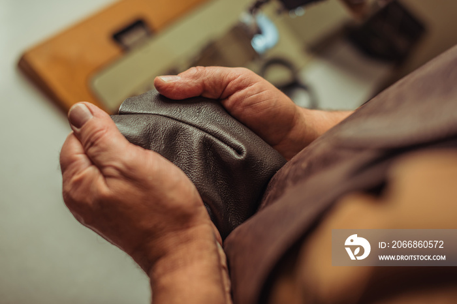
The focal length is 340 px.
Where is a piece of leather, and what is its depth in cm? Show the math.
Position in the image: (204, 151)
Edges: (131, 97), (262, 195)
Size in pixels = √((262 - 131)² + (195 - 97)²) = 164 px
True size ≈ 13.0 cm
Depth = focal length × true size / size in pixels = 340 × 13.0 / 164 = 27.0 cm
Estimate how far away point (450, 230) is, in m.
0.168
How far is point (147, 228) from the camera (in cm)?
22.6
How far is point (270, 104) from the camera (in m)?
0.319
